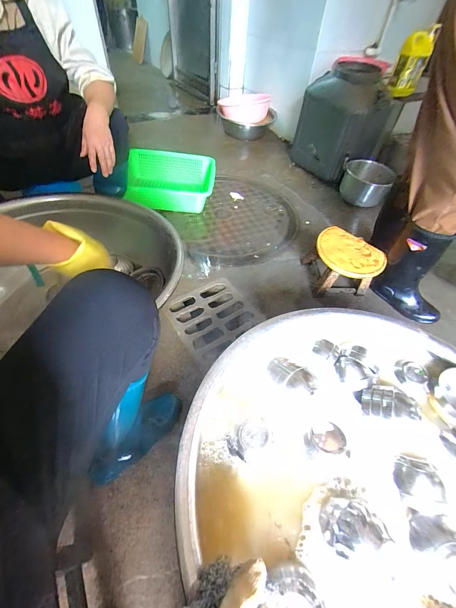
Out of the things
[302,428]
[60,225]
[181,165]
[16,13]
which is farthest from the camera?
[181,165]

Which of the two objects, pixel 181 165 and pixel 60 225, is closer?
pixel 60 225

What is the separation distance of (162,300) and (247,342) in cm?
22.7

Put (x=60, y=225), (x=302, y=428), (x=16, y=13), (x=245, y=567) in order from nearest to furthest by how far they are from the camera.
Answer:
(x=245, y=567)
(x=60, y=225)
(x=302, y=428)
(x=16, y=13)

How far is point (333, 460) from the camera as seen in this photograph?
513mm

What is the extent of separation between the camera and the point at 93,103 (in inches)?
29.30

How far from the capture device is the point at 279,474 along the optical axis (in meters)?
0.48

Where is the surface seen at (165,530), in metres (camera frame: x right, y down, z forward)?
(-0.126, 0.455, 0.538)

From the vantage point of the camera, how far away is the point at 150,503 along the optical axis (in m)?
0.57

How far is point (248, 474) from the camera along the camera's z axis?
1.601 feet

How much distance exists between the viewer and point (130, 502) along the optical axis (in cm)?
56.6

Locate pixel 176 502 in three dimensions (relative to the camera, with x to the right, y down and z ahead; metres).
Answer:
(-0.083, 0.322, 0.434)

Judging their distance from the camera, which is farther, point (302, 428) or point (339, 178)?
point (339, 178)

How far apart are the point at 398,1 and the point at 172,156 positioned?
1.55m

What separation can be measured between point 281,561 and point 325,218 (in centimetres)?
132.5

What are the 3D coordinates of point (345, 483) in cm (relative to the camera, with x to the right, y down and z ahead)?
(21.6, 33.0, 49.2)

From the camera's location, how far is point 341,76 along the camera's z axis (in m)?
1.31

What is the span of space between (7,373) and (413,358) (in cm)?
79.5

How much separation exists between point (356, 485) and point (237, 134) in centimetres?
191.7

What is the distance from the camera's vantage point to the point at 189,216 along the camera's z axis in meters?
1.31

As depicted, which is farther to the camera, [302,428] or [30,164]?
[30,164]

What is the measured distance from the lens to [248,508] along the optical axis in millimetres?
462

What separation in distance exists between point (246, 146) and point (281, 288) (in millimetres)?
1236
